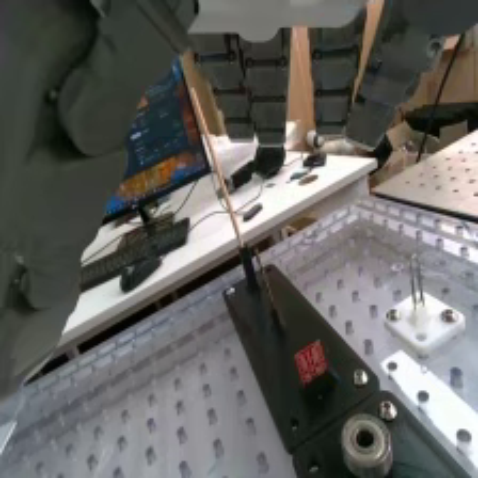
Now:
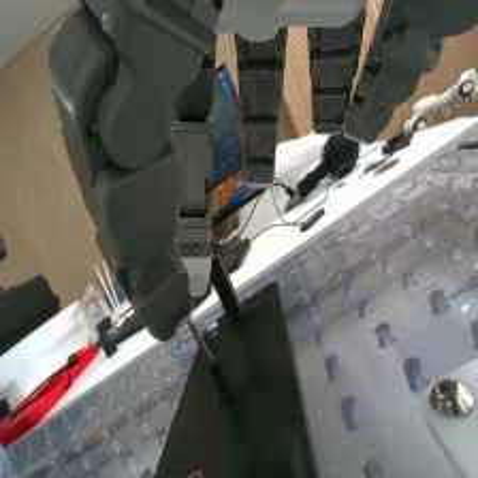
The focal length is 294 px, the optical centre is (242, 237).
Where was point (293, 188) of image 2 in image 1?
[227, 179]
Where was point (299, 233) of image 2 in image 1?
[242, 222]
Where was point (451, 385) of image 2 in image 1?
[394, 310]
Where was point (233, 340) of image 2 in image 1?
[259, 299]
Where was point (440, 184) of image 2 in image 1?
[366, 217]
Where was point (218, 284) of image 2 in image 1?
[246, 263]
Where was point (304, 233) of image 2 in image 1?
[246, 222]
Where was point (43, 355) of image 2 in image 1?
out of view
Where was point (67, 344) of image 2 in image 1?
out of view
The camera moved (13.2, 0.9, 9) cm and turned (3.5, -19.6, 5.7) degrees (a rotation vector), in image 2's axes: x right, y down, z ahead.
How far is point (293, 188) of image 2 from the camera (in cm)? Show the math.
Match in image 1: (227, 179)
Lens distortion: small, but non-square pixels can throw off triangulation
Estimated depth ≈ 97.8 cm
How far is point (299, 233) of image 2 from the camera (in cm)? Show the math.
Match in image 1: (242, 222)
Lens distortion: small
Corrected for the turn = (242, 222) rotated by (-3.5, 19.6, -5.7) degrees = (346, 235)
Shift in x = 346 - 299 = 47 px
Pixels from centre = 346 - 242 = 104 px
Depth = (focal length × move right - pixels from centre × move ahead) / shift = (294 × 13.2 - 104 × 9) / 47 = (3880.8 - 936) / 47 = 2944.8 / 47 = 62.7 cm
